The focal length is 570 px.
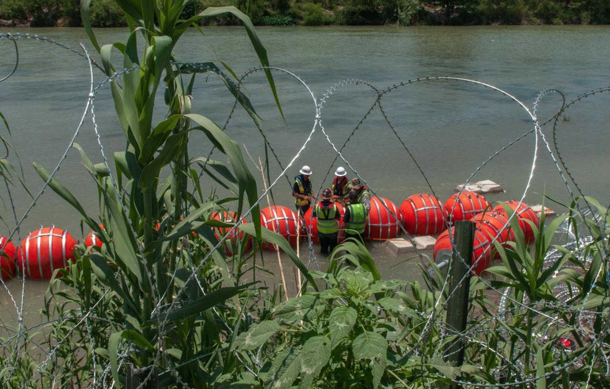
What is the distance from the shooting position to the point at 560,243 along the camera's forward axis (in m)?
7.29

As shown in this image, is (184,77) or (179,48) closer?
(184,77)

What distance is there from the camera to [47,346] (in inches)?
181

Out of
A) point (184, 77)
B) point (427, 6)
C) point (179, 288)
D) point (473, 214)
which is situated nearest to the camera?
point (179, 288)

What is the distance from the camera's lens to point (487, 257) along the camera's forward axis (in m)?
7.21

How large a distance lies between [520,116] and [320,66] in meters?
10.4

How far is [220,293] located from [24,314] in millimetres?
5321

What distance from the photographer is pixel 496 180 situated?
37.8 ft

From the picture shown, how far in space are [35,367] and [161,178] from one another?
7631mm

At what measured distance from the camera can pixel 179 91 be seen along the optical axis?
2328 millimetres

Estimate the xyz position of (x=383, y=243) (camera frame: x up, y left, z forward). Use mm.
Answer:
(-727, -1166, 8484)

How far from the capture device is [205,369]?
250 centimetres

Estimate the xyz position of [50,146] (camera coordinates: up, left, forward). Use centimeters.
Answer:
(115, 604, 1355)

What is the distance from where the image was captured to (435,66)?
2597 centimetres

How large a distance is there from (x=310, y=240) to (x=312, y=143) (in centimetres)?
1153

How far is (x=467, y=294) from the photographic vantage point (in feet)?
8.45

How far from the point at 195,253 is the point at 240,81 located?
116 centimetres

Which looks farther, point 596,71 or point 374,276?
point 596,71

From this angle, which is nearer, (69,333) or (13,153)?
(69,333)

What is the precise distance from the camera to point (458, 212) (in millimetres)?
8492

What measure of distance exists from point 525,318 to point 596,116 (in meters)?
16.8

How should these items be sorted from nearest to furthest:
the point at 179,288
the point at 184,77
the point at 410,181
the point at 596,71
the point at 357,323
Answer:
the point at 357,323
the point at 179,288
the point at 410,181
the point at 184,77
the point at 596,71

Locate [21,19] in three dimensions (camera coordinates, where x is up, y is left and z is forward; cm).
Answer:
(1335, 2166, 4359)
